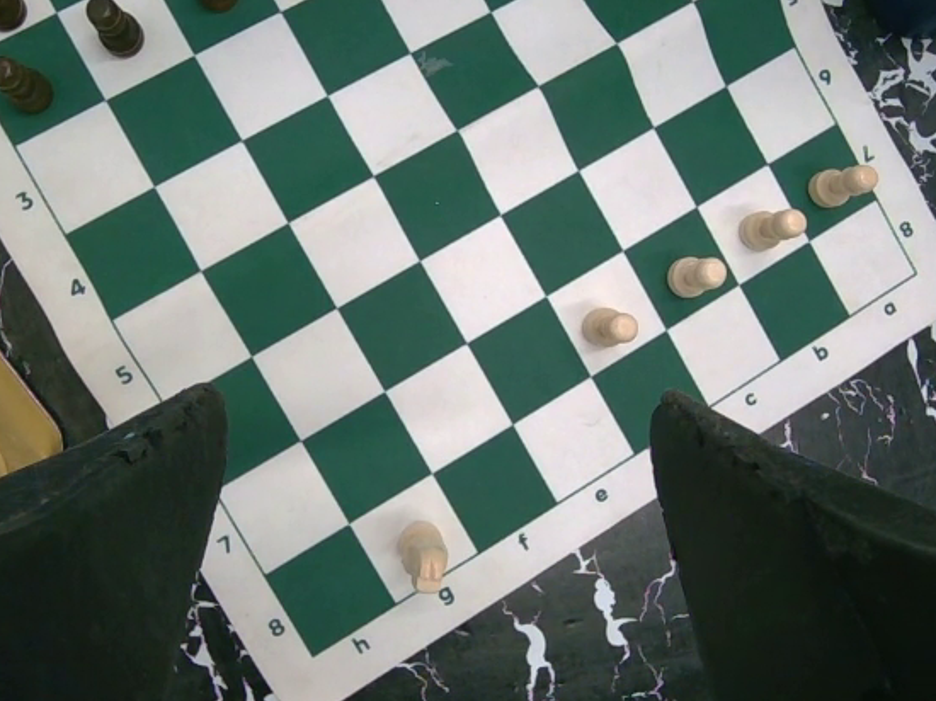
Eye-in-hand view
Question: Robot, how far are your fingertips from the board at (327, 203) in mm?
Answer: 153

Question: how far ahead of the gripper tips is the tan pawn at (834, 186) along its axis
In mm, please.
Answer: 149

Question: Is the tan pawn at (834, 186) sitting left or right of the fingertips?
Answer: right

